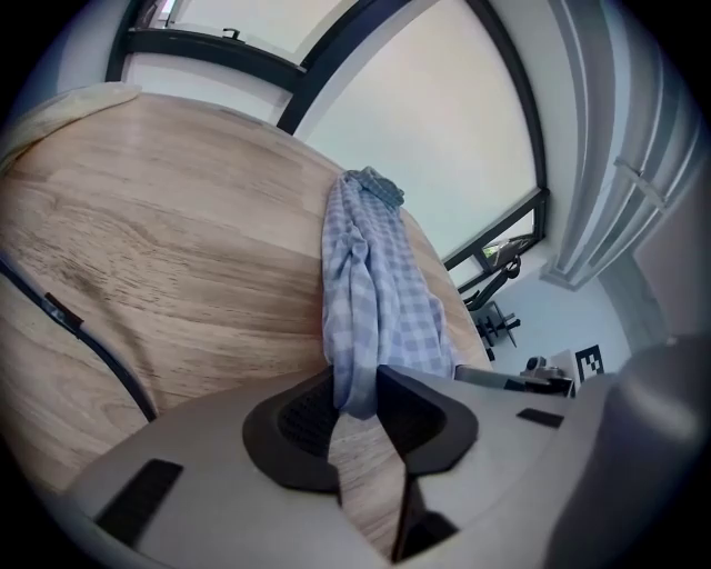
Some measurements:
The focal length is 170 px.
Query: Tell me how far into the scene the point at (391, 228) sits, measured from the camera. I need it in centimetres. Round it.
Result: 24
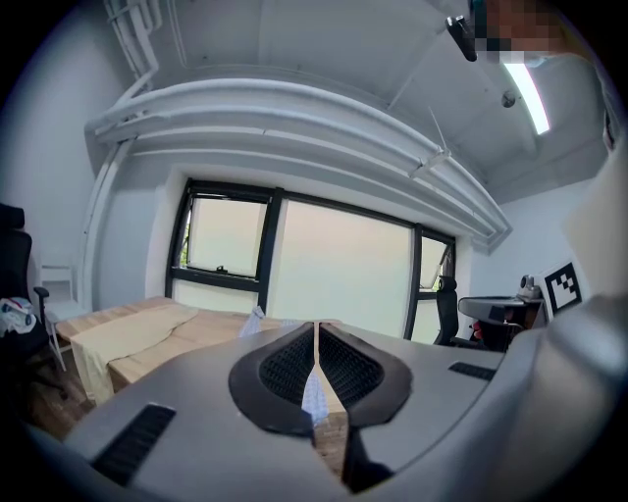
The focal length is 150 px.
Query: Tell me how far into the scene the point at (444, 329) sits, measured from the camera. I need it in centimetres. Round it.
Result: 106
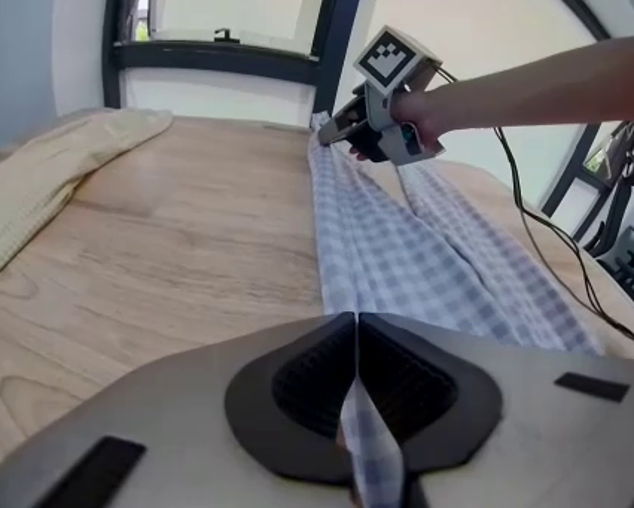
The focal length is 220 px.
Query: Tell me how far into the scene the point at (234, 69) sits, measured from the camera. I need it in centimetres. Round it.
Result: 63
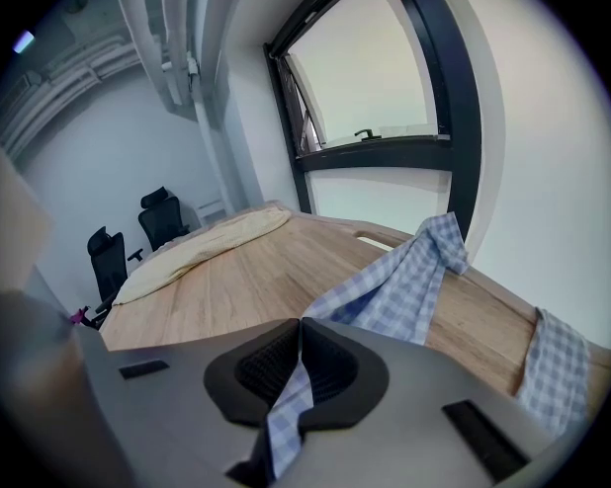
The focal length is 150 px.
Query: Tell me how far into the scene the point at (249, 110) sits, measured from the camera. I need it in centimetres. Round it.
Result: 68
